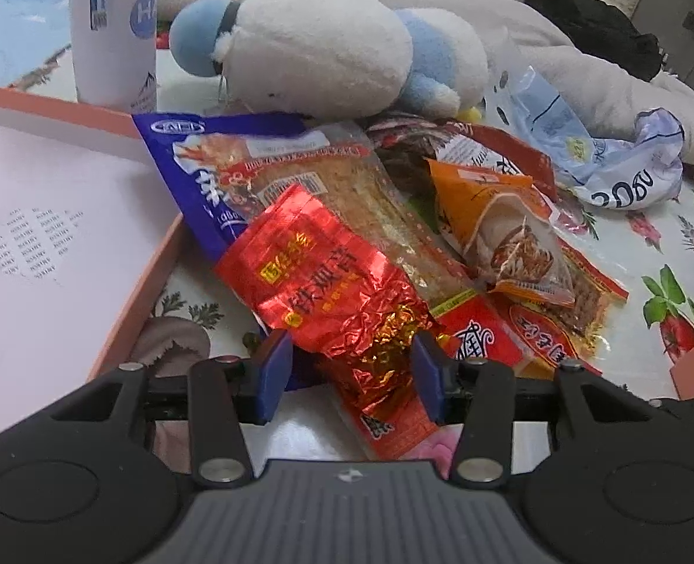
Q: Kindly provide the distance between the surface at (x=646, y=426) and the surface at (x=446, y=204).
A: Approximately 7.8 in
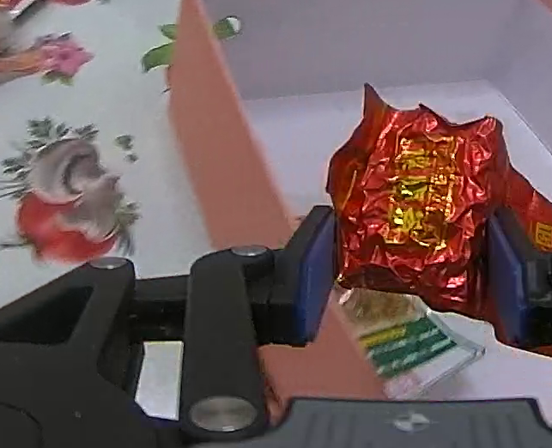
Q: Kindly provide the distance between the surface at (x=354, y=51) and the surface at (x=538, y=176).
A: Approximately 7.2 in
